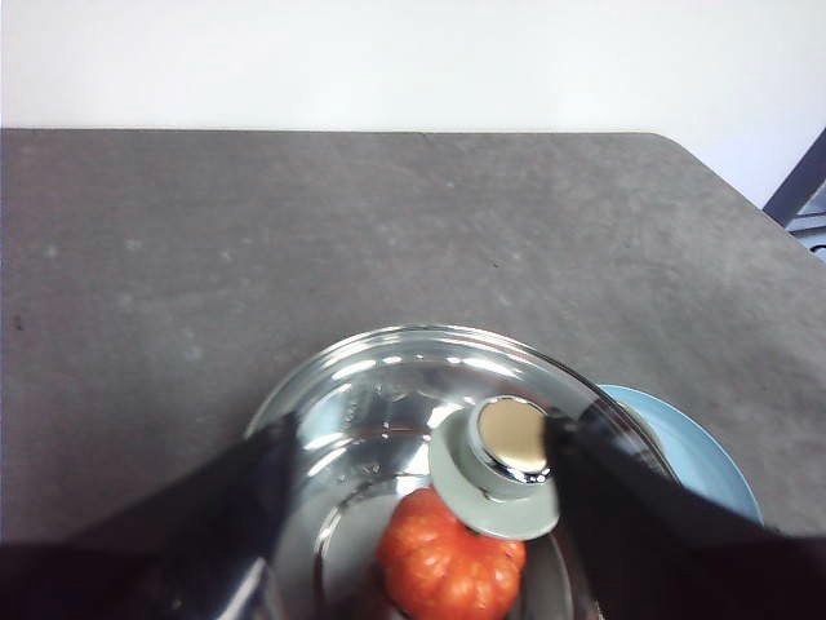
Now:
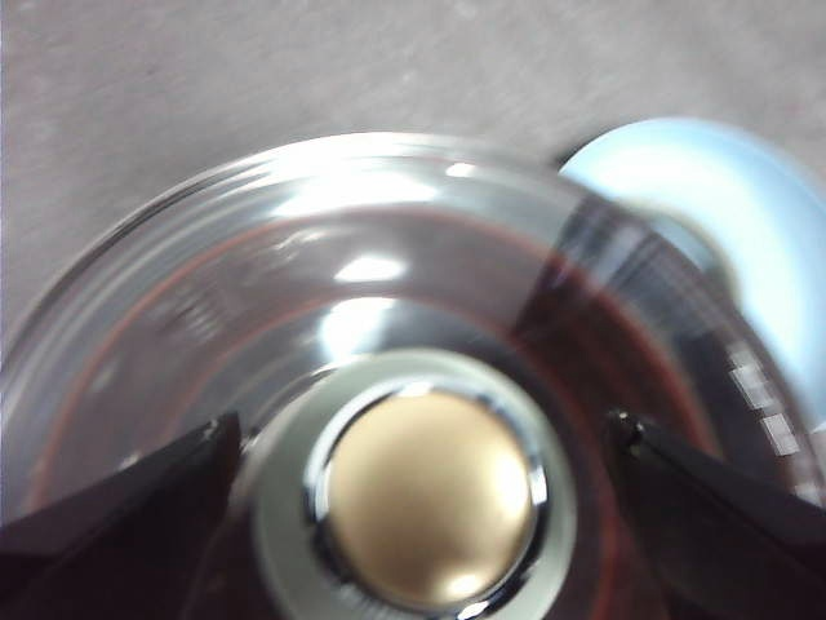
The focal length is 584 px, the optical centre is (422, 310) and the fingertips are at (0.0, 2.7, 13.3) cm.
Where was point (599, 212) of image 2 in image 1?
[602, 402]
